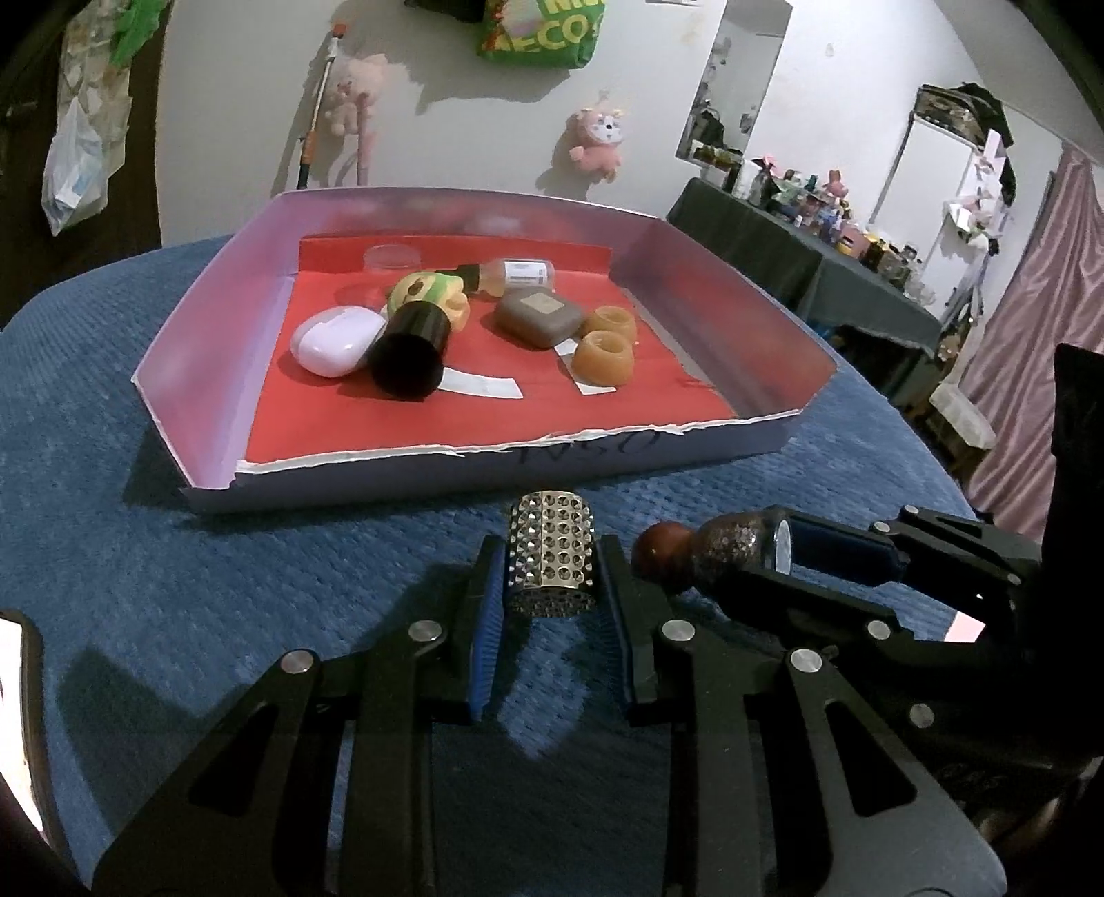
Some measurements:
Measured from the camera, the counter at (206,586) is 11 cm away.
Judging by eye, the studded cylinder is 11 cm from the camera.
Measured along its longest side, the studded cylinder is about 4 cm.
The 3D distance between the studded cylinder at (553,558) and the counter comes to 13 cm.
